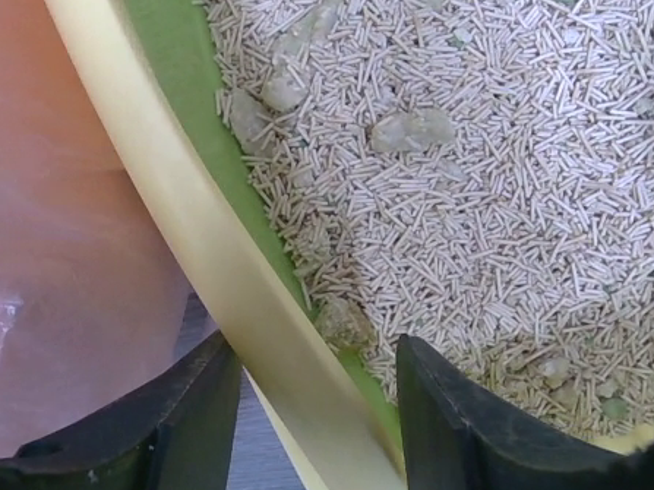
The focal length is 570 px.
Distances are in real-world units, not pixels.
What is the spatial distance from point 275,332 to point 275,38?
0.127 metres

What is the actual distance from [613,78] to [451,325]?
0.103 m

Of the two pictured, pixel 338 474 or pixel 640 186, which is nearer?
pixel 338 474

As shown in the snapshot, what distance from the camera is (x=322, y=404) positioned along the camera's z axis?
0.406ft

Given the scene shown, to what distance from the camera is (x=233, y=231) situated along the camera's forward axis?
0.113 metres

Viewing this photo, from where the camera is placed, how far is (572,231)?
0.665ft

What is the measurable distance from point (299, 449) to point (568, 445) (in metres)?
0.071

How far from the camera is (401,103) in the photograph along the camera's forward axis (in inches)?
7.89

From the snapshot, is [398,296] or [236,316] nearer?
[236,316]

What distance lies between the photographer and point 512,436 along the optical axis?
0.259 ft

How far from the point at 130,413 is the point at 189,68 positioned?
0.143 meters

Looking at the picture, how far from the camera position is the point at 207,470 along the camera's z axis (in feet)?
0.348

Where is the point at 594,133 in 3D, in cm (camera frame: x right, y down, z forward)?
(9.4, -3.9, 20.2)

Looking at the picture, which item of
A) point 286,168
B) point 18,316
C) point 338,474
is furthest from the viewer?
point 286,168

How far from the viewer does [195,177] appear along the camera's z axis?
0.357 ft

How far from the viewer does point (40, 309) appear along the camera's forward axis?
0.108m

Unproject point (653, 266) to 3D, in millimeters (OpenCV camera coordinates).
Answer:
(116, 8, 202)

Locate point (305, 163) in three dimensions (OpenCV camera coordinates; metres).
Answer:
(-0.007, -0.028, 0.196)

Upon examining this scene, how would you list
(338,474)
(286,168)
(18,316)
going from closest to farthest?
(18,316)
(338,474)
(286,168)

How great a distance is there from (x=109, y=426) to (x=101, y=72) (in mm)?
62

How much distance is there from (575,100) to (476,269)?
2.70 inches

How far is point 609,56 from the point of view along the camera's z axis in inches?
7.94

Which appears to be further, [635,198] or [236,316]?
[635,198]
